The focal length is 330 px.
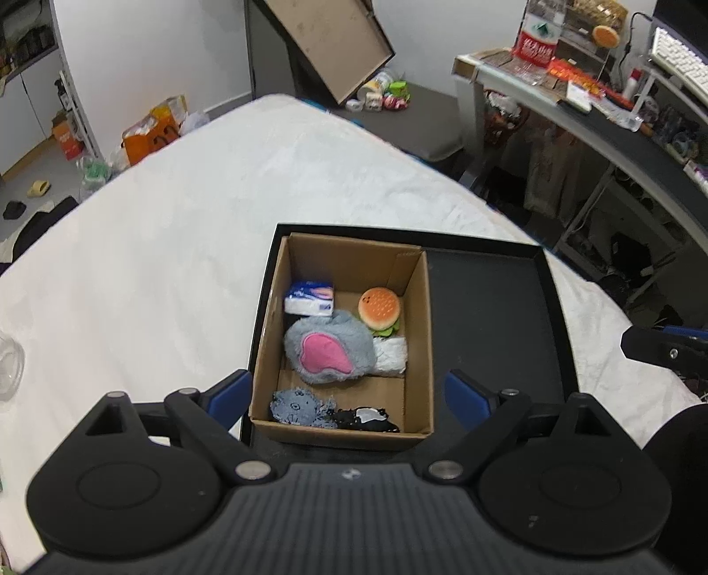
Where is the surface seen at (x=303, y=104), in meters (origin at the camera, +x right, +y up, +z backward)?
(-0.114, 0.468, -0.708)

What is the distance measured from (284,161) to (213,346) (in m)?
0.38

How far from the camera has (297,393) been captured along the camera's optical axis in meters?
0.33

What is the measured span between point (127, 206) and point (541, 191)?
0.97 metres

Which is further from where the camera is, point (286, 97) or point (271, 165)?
point (286, 97)

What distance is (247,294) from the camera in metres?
0.43

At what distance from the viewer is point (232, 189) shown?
54.2cm

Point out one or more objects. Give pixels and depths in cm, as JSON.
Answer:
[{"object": "white bed", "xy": [177, 230], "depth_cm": 48.9}, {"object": "cardboard box", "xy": [266, 354], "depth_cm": 29.1}, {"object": "white cloth", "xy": [390, 356], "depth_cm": 35.2}, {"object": "tissue pack", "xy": [309, 300], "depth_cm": 34.6}, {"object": "blue-grey rag", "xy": [301, 407], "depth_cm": 30.9}]

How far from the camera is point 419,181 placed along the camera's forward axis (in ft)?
1.83

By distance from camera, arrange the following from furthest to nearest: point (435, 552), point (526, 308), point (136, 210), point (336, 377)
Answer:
point (136, 210) → point (526, 308) → point (336, 377) → point (435, 552)

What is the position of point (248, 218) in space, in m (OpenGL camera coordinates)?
(-0.162, 0.123, -0.504)

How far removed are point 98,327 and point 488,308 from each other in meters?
0.57

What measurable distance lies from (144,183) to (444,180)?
1.952 ft

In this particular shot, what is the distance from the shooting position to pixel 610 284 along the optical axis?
2.219 ft

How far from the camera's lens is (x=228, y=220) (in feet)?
1.64

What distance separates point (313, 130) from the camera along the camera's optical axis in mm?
644

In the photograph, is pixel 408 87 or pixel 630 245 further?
pixel 408 87

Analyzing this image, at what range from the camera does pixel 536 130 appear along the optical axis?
68.2 centimetres
